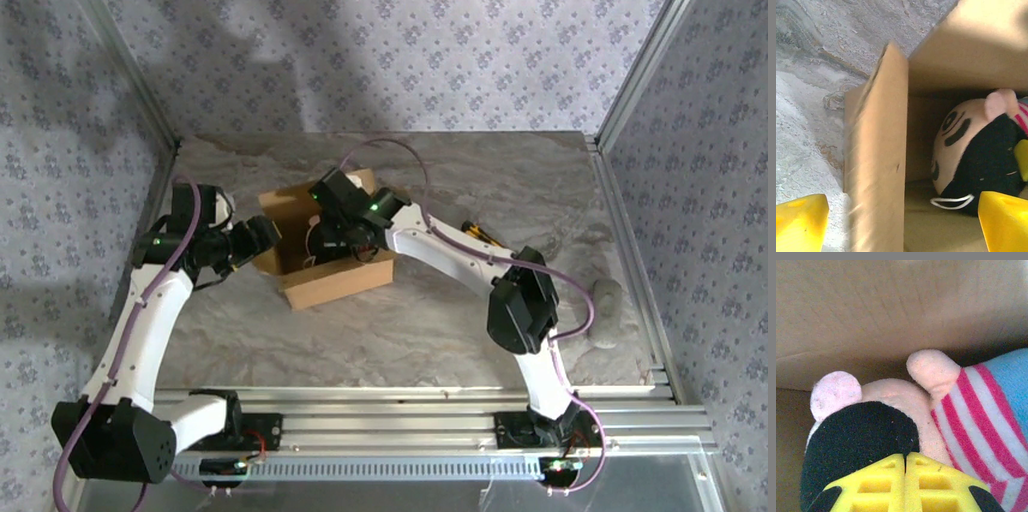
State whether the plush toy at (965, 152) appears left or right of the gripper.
From what I can see, right.

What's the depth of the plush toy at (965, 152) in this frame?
It's roughly 174 mm from the lens.

